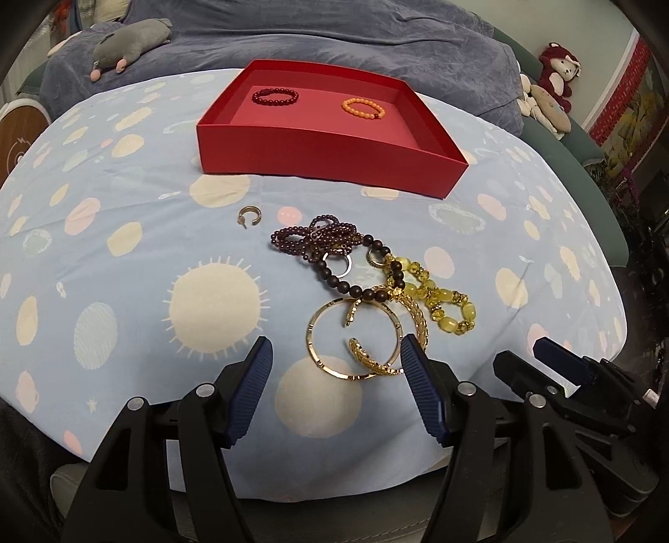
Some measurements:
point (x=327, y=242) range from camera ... 17.3 cm
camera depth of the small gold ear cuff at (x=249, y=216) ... 18.5 cm
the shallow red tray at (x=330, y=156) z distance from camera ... 19.7 cm
